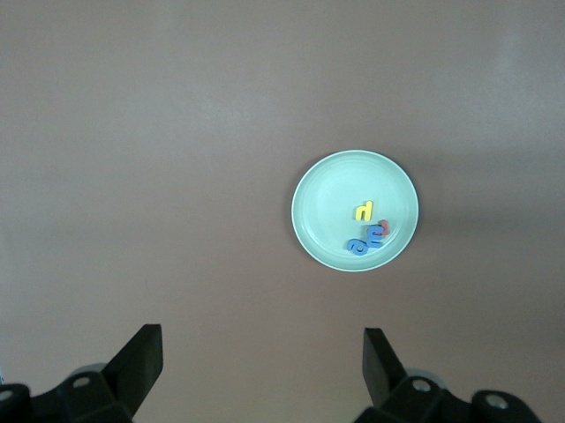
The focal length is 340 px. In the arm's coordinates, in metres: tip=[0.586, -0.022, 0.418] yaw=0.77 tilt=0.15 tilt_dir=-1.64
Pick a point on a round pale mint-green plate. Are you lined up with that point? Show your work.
Round pale mint-green plate: at (350, 178)
Going straight down, the gripper lands at: (307, 205)
Offset right in the image ≈ 0.070 m
Offset up in the image ≈ 0.045 m
Image right, in the arm's axes = (cos(yaw), sin(yaw)) = (cos(0.77), sin(0.77)) = (0.718, 0.696)
Image up, in the arm's axes = (-sin(yaw), cos(yaw)) = (-0.696, 0.718)
Move = offset right × image right + offset up × image up = 0.070 × (0.718, 0.696) + 0.045 × (-0.696, 0.718) = (0.019, 0.081) m
Goal = tip + move = (0.586, -0.022) + (0.019, 0.081) = (0.605, 0.059) m
Distance to move = √(0.019² + 0.081²) = 0.083 m
Lined up (within 0.02 m)? 0.083 ≥ 0.02, so no
